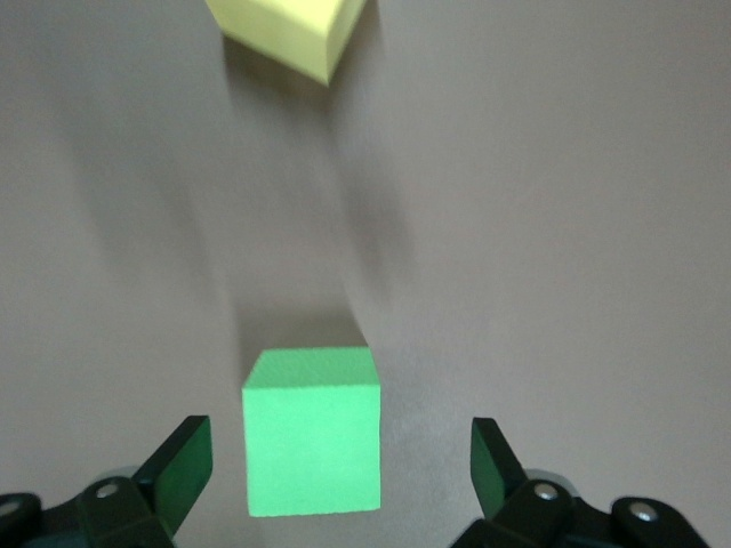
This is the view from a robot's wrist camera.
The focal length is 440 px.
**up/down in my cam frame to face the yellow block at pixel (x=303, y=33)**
Up.

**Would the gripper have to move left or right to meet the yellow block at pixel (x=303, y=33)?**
Left.

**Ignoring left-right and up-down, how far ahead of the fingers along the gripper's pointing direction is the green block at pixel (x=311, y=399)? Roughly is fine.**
0.02 m.

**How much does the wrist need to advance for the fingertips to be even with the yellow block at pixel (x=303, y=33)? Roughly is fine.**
0.03 m.

